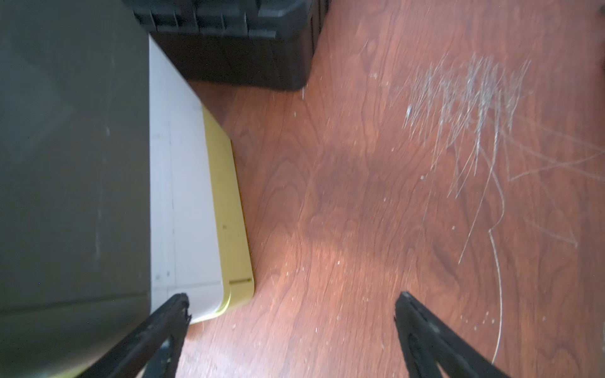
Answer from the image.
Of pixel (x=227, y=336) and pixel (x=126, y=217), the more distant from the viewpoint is pixel (x=227, y=336).
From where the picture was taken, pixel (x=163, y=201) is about twelve centimetres away.
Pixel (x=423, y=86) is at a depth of twenty-seven centimetres.
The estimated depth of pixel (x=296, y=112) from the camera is twenty-nine centimetres.
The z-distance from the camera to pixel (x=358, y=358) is nineteen centimetres.
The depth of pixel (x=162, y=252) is eleven centimetres.
